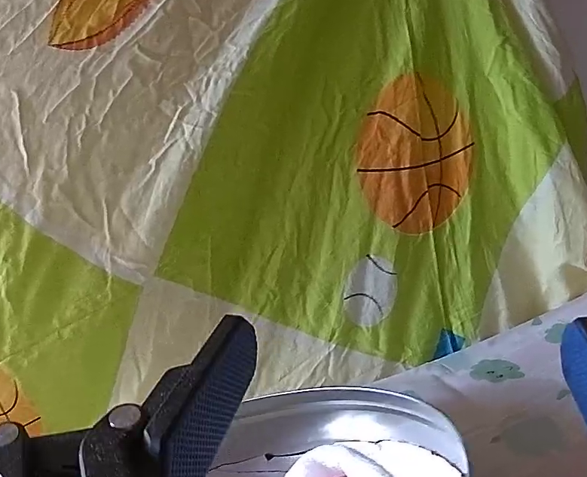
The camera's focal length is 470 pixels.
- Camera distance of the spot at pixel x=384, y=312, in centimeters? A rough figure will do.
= 47
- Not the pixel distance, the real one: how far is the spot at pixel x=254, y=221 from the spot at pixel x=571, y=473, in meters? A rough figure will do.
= 0.35
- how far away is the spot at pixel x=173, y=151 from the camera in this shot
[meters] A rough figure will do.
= 0.42
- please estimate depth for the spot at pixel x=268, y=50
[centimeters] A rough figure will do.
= 43
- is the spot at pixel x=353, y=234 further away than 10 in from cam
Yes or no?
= Yes.
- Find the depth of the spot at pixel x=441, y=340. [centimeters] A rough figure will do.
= 48
